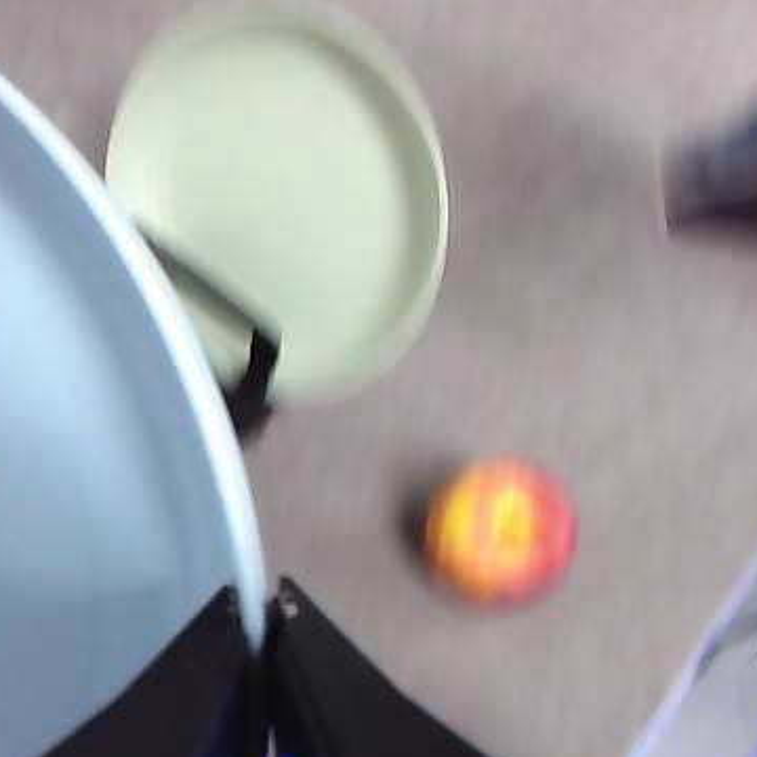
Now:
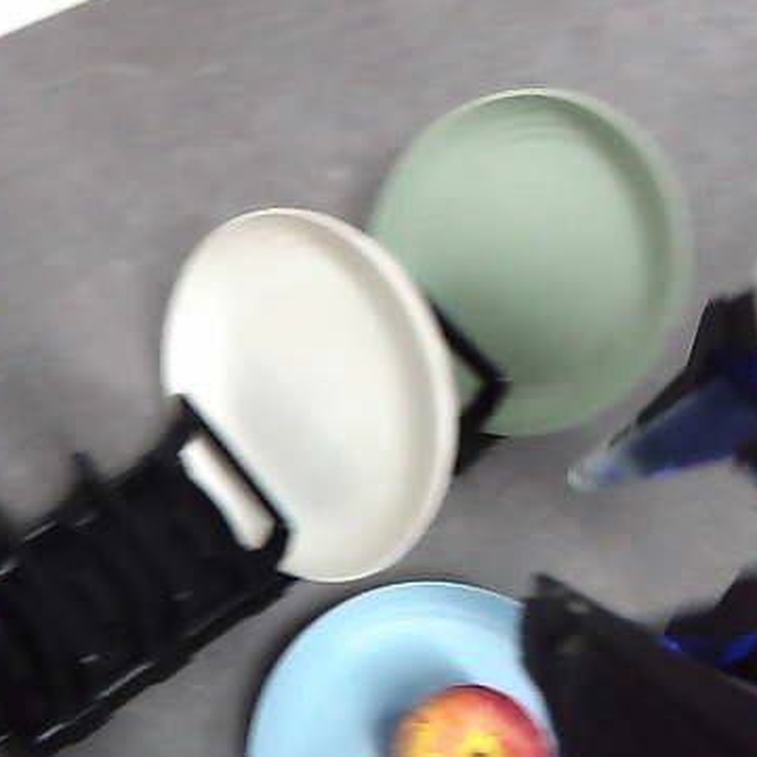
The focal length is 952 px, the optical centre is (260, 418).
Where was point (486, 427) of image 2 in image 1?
[260, 393]
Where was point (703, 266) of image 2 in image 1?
[466, 181]
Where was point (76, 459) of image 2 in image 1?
out of view
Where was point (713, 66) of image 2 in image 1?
out of view
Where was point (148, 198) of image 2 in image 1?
out of view
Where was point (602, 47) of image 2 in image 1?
out of view
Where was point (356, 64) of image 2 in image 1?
out of view
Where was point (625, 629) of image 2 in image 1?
on the gripper
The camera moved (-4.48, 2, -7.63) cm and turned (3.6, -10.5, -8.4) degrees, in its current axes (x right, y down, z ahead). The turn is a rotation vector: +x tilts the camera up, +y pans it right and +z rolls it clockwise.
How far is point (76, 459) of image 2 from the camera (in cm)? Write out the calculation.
In image 1: out of view, so can't triangulate
Depth by eye ≈ 60.3 cm
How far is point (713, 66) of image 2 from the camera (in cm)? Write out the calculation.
In image 1: out of view, so can't triangulate
Depth by eye ≈ 80.0 cm
